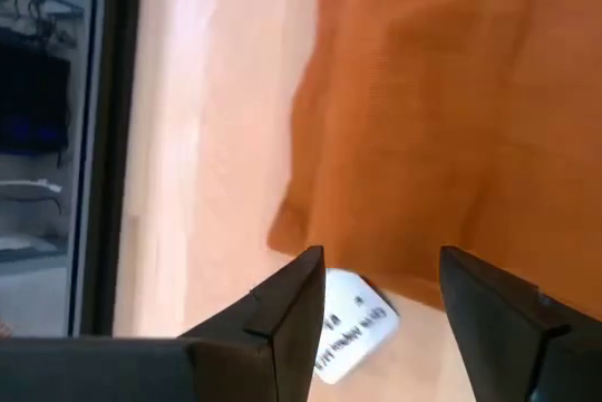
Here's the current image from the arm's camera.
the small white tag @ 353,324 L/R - left
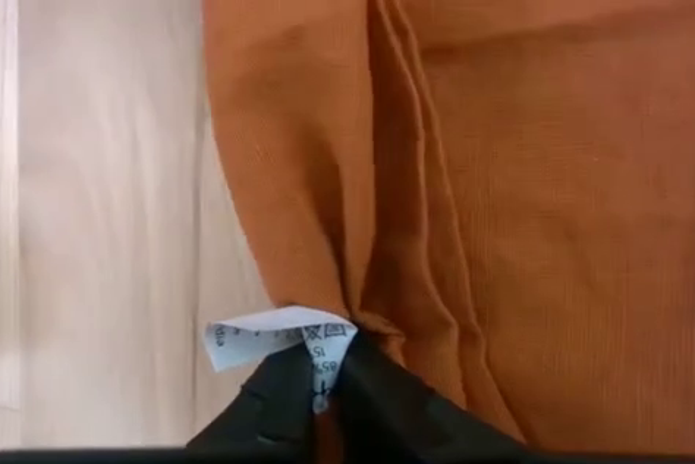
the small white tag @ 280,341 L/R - left
